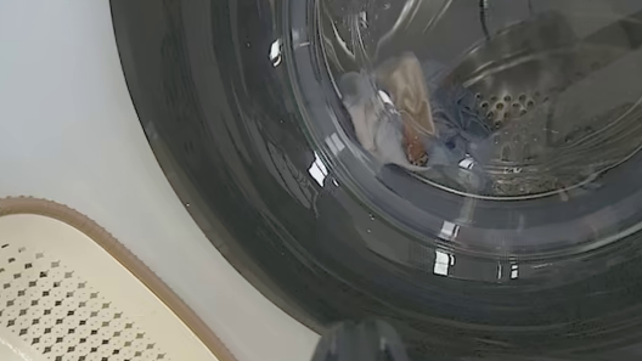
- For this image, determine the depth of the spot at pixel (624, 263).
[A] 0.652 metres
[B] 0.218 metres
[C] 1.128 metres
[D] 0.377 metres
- D
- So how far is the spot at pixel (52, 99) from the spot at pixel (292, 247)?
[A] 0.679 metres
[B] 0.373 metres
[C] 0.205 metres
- C
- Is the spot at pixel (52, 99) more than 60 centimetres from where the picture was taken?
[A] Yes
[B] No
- B
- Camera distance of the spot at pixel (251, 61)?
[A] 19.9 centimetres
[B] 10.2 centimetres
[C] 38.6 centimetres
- C
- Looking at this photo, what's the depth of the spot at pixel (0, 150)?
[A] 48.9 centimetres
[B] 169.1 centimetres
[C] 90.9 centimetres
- A
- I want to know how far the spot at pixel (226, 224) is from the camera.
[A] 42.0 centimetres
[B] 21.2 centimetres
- A
